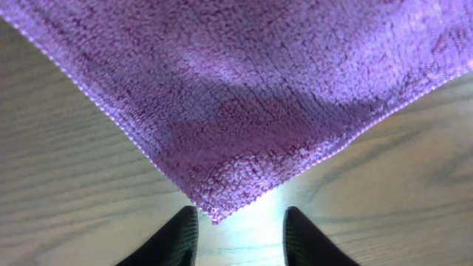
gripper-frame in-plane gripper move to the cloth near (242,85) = right 0cm, up 5cm
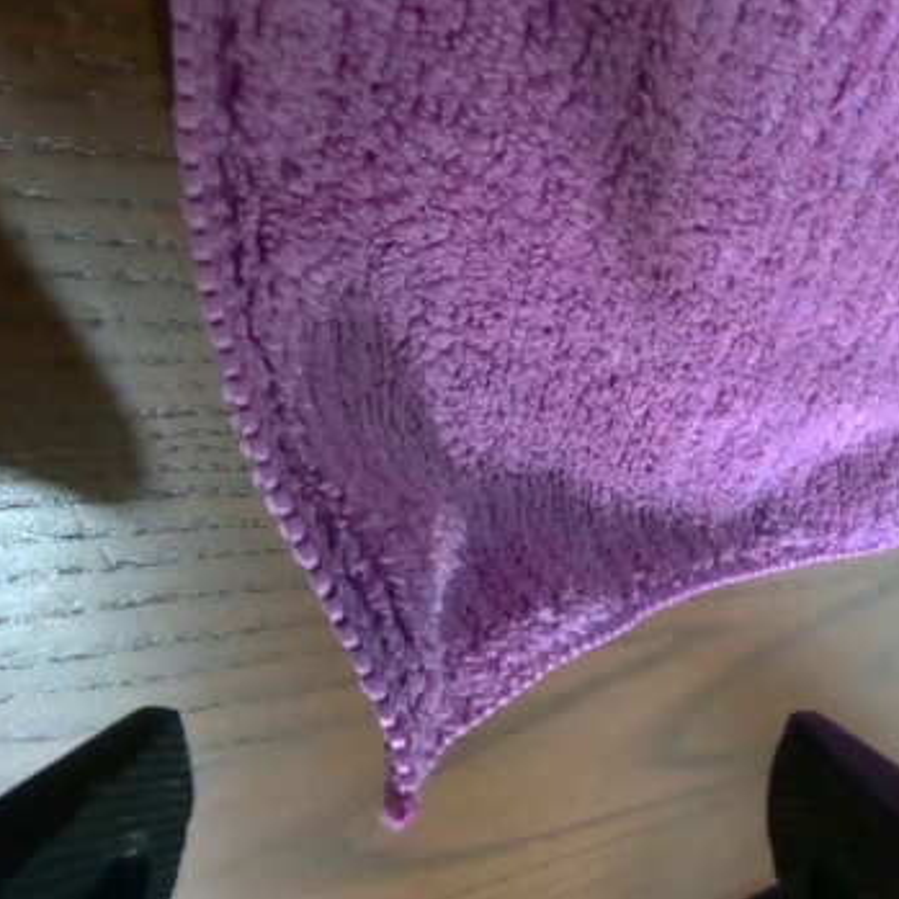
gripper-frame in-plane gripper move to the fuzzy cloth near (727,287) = right 4cm, up 4cm
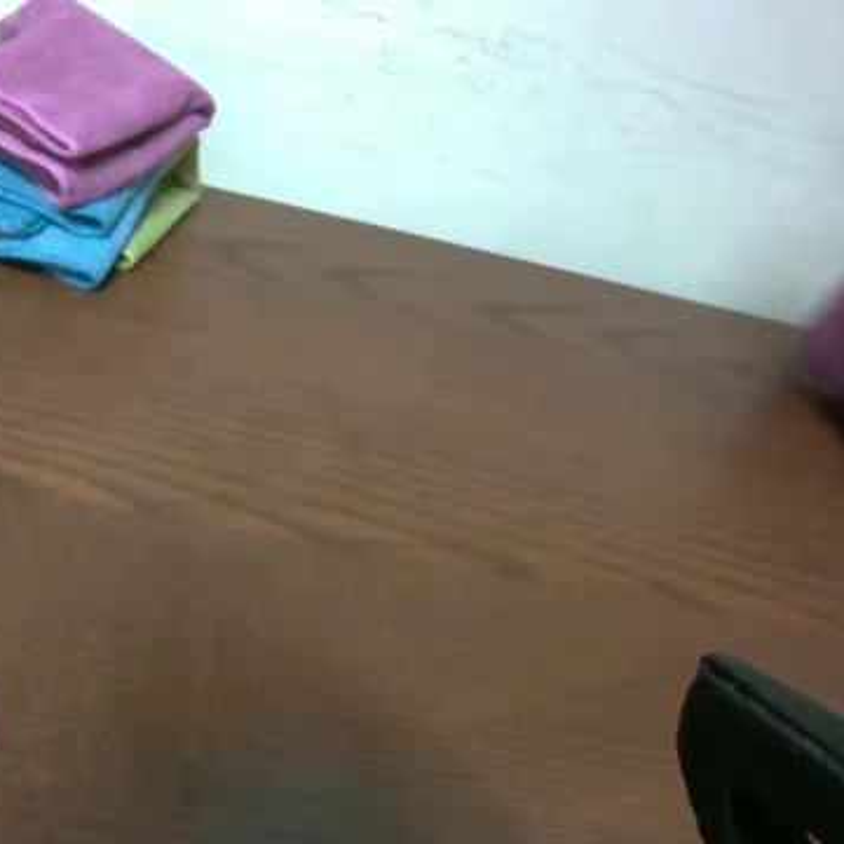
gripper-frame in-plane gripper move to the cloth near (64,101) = left 14cm, up 5cm
